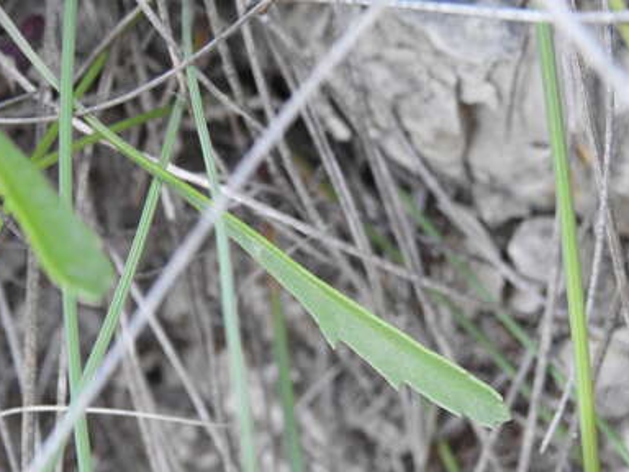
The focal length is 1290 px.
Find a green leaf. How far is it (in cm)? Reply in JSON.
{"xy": [348, 315], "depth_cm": 13.3}
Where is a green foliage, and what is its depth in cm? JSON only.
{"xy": [38, 208], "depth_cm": 11.5}
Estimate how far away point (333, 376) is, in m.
0.196
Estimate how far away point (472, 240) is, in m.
0.181
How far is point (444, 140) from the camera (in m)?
0.178
